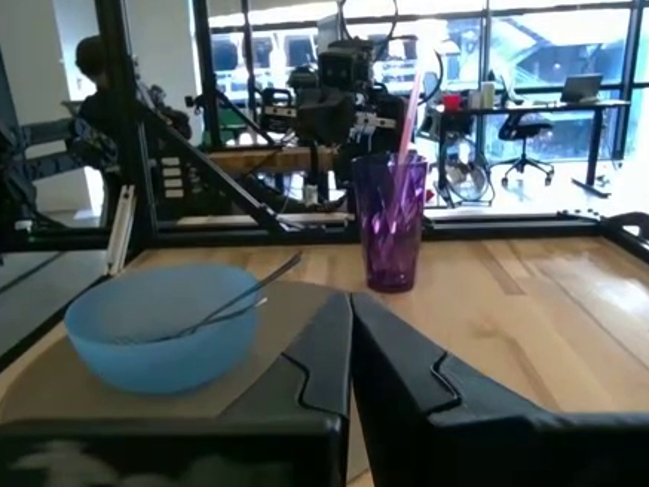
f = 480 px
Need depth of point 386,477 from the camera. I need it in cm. 7.8 cm.
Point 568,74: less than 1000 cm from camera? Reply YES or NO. YES.
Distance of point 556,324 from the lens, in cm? 49.6 cm.
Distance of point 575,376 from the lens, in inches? 16.3 in.
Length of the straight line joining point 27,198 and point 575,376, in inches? 33.0 in.
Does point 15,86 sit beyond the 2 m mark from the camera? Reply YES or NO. YES.
